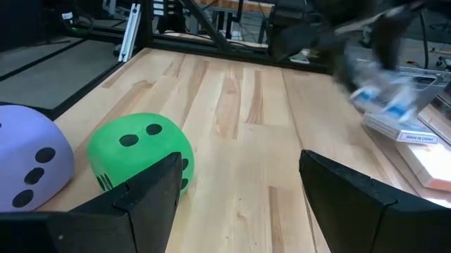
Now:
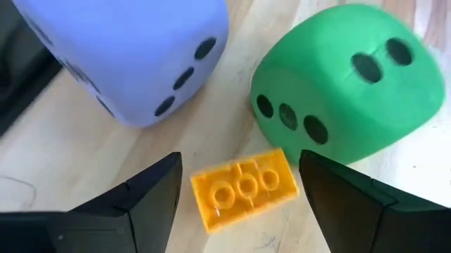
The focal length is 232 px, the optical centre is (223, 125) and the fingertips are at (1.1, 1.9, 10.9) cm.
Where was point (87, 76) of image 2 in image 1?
out of view
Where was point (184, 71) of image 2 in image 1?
[32, 170]
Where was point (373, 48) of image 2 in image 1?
[137, 131]
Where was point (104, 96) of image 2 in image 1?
out of view
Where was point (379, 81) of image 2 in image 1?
[134, 144]
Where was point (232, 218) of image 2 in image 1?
out of view
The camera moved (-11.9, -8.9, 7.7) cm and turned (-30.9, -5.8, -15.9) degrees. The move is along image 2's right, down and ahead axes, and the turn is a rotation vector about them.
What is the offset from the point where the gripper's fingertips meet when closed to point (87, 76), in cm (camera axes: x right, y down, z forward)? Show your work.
Same point in image 1: out of view, so can't triangulate
Estimated depth ≈ 9.9 cm
Right of the camera = (x - centre x) * depth / focal length = (87 - 223) * 9.9 / 232 = -5.8 cm
Down from the camera = (y - centre y) * depth / focal length = (76 - 125) * 9.9 / 232 = -2.1 cm
From the fingertips = (right, down, depth) - fingertips = (-5.8, -2.1, 9.9) - (1.1, 1.9, 10.9) = (-6.9, -4.0, -1.0) cm
Between the fingers? no
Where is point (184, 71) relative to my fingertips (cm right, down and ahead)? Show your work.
Same point in image 1: (32, 170)
Lens distortion: small
With the camera's turn undone = (32, 170) rotated by (30.9, 5.8, 15.9) degrees = (64, -11)
Shift in x = 64 - 184 = -120 px
Pixels from centre = 64 - 223 = -159 px
Depth = (focal length * move right - pixels from centre * move ahead) / shift = (232 * (-11.9) - (-159) * 7.7) / (-120) = (-2760.8 - (-1224.3)) / (-120) = -1536.5 / (-120) = 12.8 cm
Right of the camera = (x - centre x) * depth / focal length = (184 - 223) * 12.8 / 232 = -2.2 cm
Down from the camera = (y - centre y) * depth / focal length = (71 - 125) * 12.8 / 232 = -3.0 cm
From the fingertips = (right, down, depth) - fingertips = (-2.2, -3.0, 12.8) - (1.1, 1.9, 10.9) = (-3.3, -4.9, 1.9) cm
Between the fingers? no
